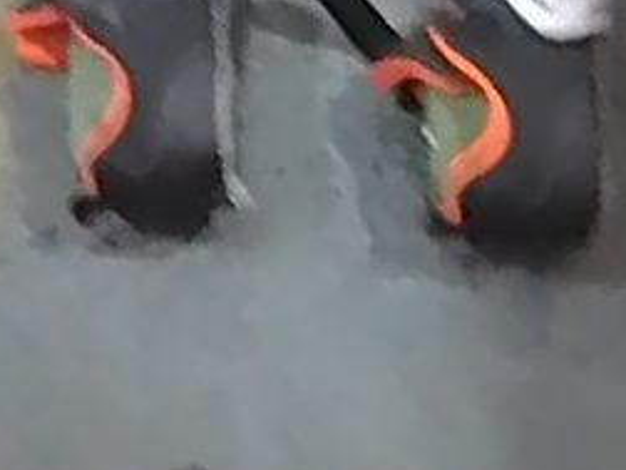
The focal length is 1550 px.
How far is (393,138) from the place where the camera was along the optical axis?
31.49 inches

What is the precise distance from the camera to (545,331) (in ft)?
2.512

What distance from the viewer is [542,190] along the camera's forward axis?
72.8cm

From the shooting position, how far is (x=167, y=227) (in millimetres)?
745

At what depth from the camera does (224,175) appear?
725 millimetres

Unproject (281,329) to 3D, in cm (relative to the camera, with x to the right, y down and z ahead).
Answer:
(-1.5, 4.4, 74.0)

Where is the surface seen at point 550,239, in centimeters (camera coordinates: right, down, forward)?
(10.9, 0.2, 74.3)

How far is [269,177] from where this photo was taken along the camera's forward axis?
77.2cm

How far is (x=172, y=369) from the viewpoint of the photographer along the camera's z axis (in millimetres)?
724

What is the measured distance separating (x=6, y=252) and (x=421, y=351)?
0.667 ft

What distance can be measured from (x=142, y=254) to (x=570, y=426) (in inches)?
8.46

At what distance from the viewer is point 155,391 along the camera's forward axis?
2.368 feet

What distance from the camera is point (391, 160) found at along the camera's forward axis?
0.791 m

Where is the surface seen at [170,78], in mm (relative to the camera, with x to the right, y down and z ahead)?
(-67, -73, 722)

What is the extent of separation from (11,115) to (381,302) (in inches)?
8.26
